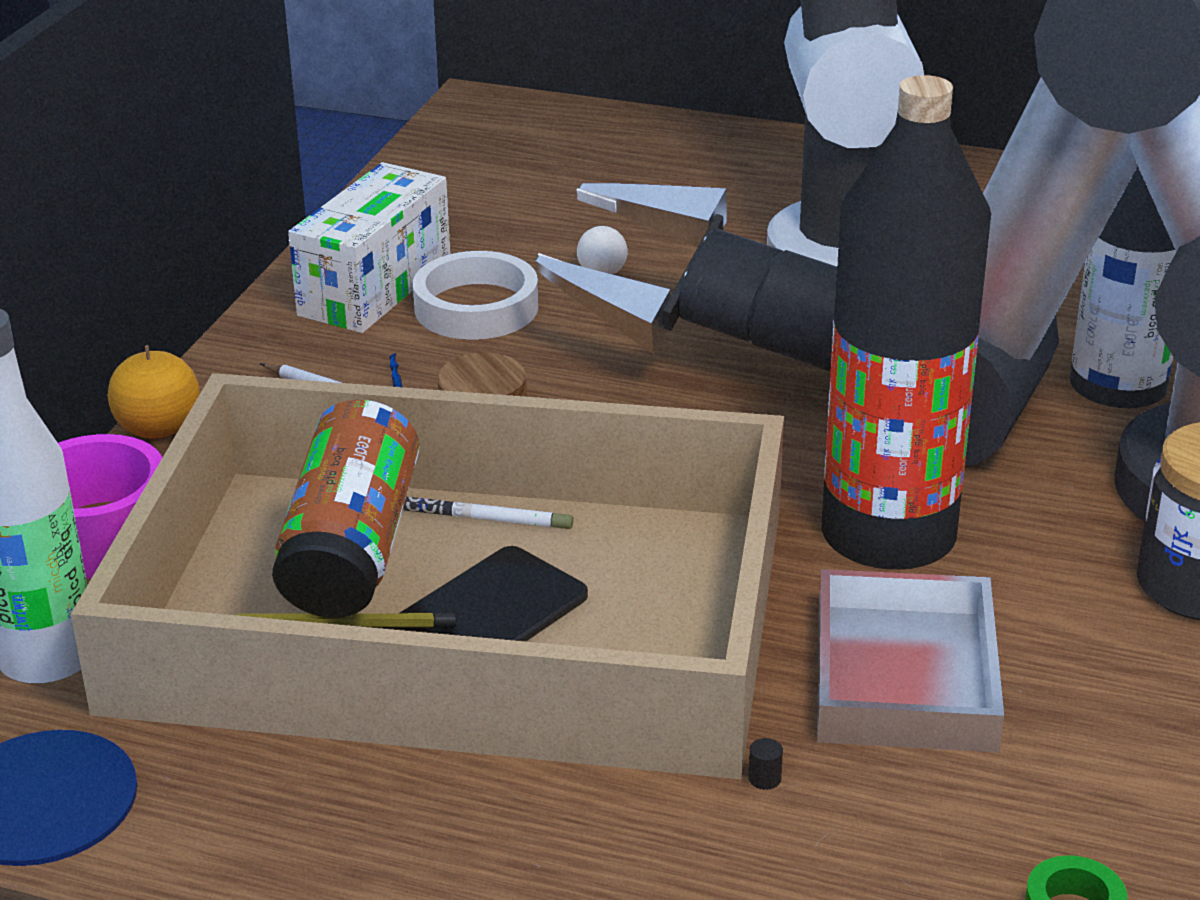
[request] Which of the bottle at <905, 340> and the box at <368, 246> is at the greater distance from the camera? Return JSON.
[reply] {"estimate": "box"}
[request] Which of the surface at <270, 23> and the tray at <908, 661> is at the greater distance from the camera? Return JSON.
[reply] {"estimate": "surface at <270, 23>"}
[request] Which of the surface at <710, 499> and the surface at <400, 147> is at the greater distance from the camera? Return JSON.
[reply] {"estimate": "surface at <400, 147>"}
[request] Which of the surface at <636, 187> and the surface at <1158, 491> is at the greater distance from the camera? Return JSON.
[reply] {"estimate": "surface at <636, 187>"}
